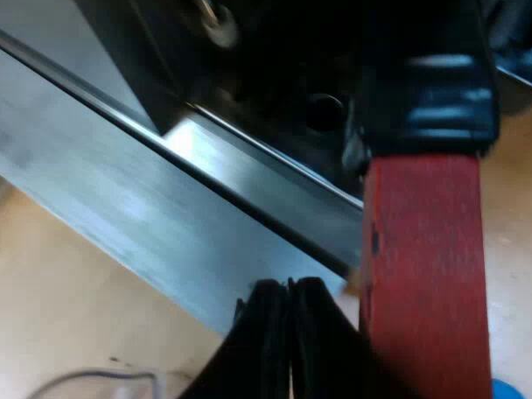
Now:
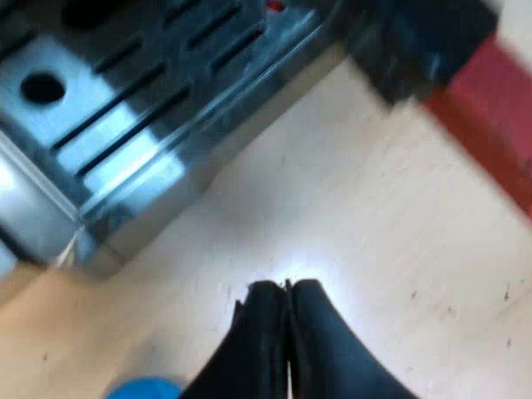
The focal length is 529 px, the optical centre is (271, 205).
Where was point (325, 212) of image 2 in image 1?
out of view
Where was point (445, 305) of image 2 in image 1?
out of view
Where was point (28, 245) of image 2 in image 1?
[346, 260]
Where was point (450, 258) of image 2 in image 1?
out of view
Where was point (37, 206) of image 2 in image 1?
[344, 222]
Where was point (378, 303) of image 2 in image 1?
out of view
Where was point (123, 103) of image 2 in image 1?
hidden
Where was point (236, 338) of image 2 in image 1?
on the gripper
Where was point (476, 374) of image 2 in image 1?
out of view
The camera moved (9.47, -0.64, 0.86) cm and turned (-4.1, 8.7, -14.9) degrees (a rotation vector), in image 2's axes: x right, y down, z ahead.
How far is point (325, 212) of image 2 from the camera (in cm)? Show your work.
Same point in image 1: out of view, so can't triangulate
Depth by eye ~ 30.5 cm
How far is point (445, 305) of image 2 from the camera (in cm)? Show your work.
Same point in image 1: out of view, so can't triangulate
Depth by eye ~ 30.6 cm
